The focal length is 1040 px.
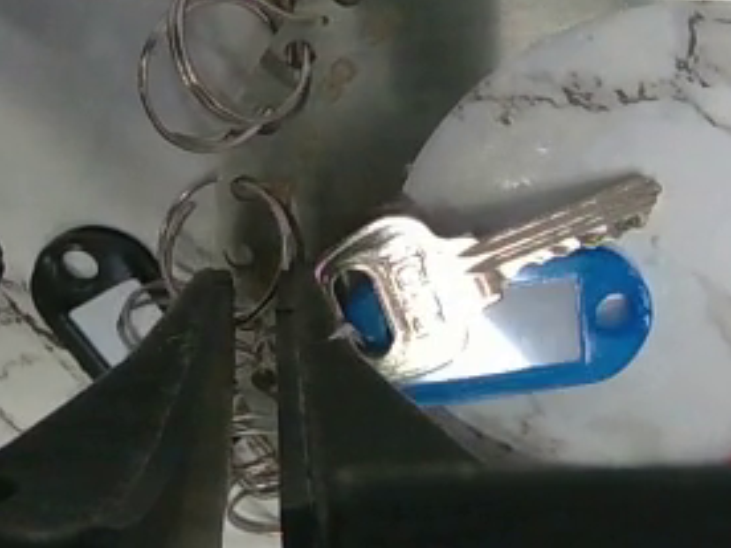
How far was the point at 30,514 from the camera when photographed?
0.224 ft

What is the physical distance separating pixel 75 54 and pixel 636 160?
3.37 inches

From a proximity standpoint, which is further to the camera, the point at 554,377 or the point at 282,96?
the point at 554,377

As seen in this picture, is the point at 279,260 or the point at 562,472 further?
the point at 279,260

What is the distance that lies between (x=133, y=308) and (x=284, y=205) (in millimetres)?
34

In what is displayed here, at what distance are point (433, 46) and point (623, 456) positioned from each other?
83 mm

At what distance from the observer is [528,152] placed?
0.157 m

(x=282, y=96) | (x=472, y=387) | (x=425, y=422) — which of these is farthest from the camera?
(x=472, y=387)

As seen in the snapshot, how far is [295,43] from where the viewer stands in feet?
0.475

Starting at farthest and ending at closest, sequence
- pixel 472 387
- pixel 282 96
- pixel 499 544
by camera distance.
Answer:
pixel 472 387 → pixel 282 96 → pixel 499 544

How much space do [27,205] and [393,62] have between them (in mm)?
64

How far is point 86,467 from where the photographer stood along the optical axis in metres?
0.081

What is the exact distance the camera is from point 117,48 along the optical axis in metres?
0.150

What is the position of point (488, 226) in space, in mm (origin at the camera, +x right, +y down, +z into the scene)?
(19, -8, 163)

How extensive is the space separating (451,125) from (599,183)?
0.080 ft

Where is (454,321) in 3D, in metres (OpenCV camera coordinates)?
(0.013, 0.007, 0.163)

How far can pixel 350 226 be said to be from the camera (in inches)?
6.26

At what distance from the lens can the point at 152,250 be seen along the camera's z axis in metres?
0.168

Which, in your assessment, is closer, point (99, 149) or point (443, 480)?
point (443, 480)

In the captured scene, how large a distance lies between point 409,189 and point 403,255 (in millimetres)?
10

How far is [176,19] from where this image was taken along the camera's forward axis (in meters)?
0.147

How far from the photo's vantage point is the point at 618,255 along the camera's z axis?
0.165 metres

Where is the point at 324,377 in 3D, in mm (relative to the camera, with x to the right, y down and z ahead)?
(-4, 10, 102)
